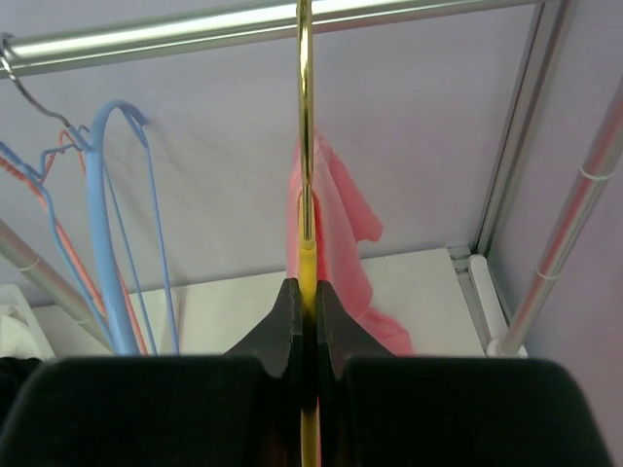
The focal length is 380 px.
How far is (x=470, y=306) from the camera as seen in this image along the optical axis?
2.120 ft

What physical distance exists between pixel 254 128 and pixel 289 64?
9.9 cm

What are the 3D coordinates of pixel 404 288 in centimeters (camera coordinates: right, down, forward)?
(16.0, 9.1, 68.5)

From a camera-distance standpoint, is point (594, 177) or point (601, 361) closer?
point (594, 177)

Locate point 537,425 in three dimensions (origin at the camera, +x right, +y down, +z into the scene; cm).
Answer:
(1.8, 1.5, 3.0)

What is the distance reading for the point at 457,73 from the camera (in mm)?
464

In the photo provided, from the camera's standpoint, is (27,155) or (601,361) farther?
(27,155)

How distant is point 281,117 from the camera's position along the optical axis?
494mm

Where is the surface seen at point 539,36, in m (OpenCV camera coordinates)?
(0.248, -0.222, 0.416)

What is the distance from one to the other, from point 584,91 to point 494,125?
13.7 centimetres

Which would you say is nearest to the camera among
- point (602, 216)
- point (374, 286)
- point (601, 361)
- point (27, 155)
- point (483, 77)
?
point (602, 216)

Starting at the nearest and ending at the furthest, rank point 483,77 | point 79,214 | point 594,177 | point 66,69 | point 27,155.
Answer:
point 66,69, point 594,177, point 483,77, point 27,155, point 79,214

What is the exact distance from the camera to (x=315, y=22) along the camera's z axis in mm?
200

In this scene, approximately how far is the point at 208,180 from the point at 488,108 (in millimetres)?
403

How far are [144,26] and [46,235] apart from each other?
1.855 feet

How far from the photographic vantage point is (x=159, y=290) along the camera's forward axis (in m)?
0.767

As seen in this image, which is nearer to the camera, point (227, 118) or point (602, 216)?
point (602, 216)

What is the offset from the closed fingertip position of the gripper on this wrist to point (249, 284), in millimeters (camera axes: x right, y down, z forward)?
(-126, 72, 592)

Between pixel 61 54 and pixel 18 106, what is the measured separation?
1.090 ft

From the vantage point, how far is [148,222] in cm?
62.3

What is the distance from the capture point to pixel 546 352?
1.760ft

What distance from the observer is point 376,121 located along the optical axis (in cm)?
50.8

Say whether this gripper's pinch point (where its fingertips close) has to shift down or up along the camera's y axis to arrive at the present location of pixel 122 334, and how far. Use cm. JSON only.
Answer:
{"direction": "down", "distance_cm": 3.4}

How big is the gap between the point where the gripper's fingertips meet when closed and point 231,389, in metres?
0.117

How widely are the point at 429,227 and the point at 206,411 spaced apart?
2.257 feet

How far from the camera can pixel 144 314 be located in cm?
72.9

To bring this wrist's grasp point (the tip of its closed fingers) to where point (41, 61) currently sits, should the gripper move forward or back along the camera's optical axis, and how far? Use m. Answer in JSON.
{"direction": "forward", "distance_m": 0.061}
